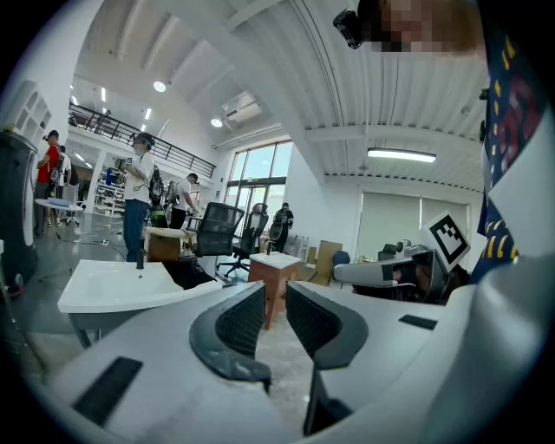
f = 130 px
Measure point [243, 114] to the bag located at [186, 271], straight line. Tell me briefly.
Close to 6.19 m.

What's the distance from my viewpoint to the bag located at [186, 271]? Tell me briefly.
0.67 m, roughly.

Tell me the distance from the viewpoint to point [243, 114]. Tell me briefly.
Around 4.56 m.

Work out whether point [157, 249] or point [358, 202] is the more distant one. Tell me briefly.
That's point [358, 202].

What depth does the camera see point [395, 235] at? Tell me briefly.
The camera is 2.77 m from point [395, 235].

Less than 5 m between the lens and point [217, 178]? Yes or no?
no

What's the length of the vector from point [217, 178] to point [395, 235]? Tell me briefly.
About 7.65 m.

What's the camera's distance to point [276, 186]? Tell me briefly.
It's about 5.06 m away.

